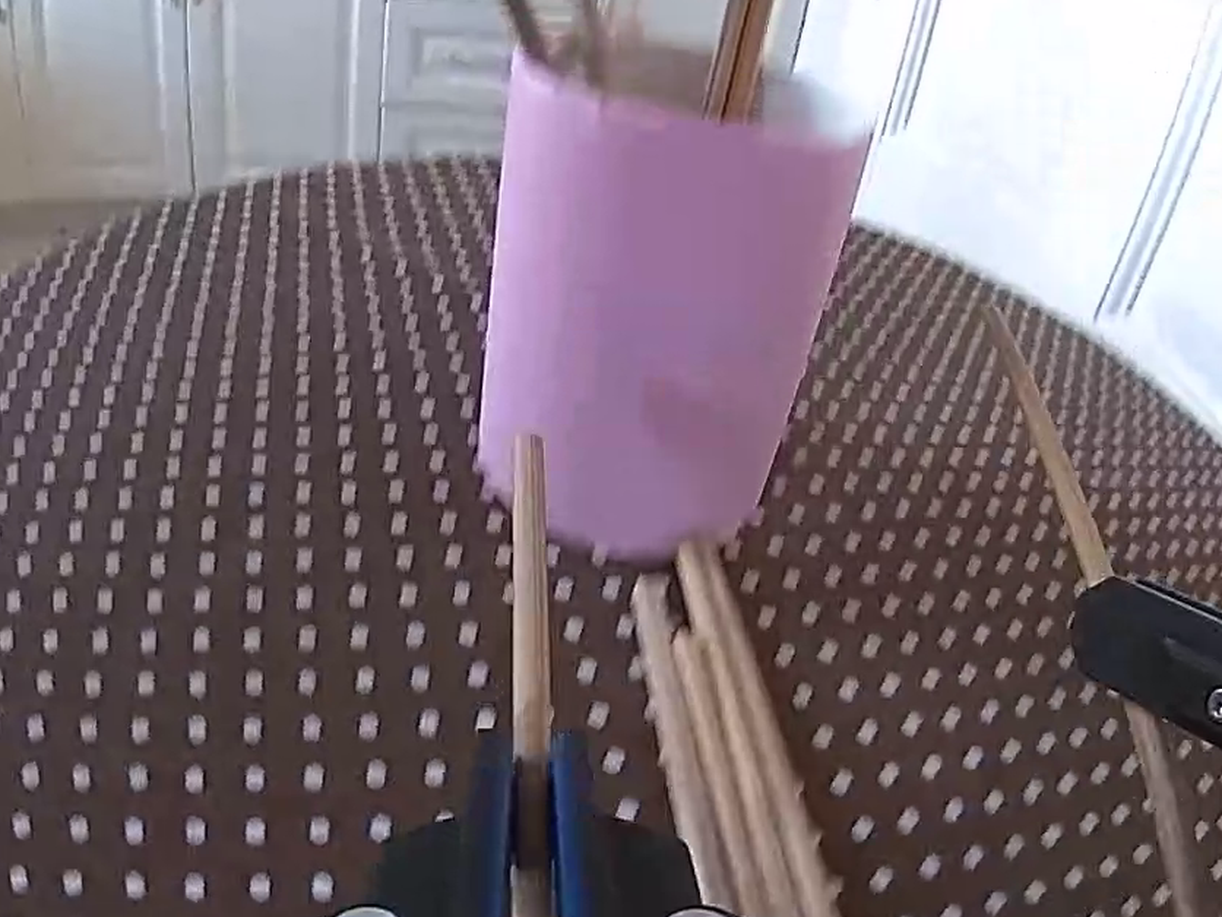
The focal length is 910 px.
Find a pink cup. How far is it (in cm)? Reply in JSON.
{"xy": [667, 252], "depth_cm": 16.6}
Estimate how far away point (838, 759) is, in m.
0.18
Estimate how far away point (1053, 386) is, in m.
0.31
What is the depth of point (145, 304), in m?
0.28
